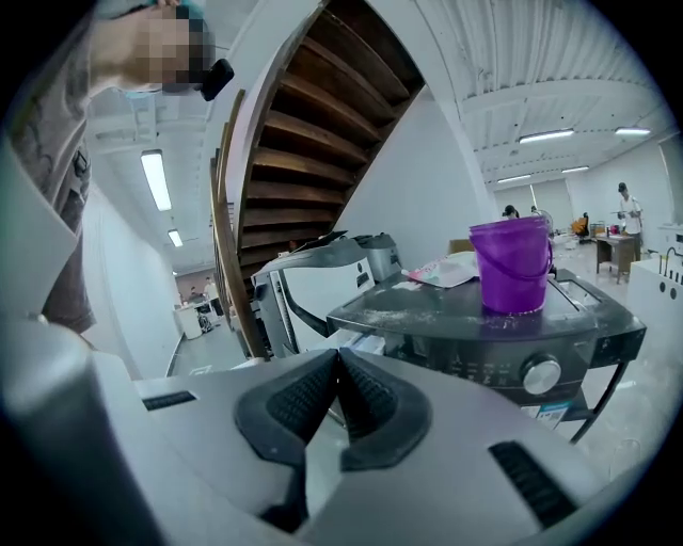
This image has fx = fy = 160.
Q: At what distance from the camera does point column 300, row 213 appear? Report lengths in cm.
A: 167.4 cm
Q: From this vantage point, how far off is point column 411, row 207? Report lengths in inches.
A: 55.3 in
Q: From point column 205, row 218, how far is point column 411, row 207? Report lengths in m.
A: 3.593 m
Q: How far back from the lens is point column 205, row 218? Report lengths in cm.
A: 255.8 cm
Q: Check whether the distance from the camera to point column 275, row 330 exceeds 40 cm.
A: yes
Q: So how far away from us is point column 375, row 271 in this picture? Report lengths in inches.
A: 50.6 in
